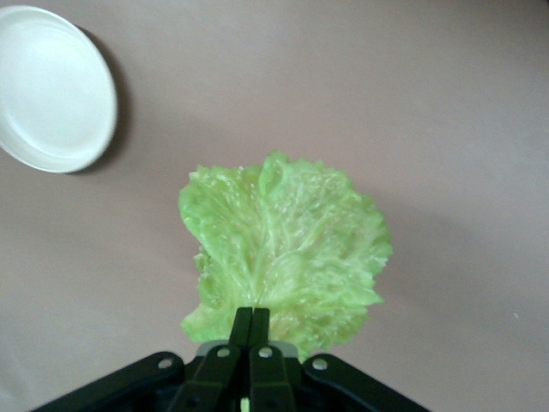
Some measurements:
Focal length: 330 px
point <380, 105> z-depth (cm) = 39
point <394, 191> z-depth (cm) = 42
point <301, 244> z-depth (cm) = 18
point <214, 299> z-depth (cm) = 18
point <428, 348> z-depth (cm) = 48
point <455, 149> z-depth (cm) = 39
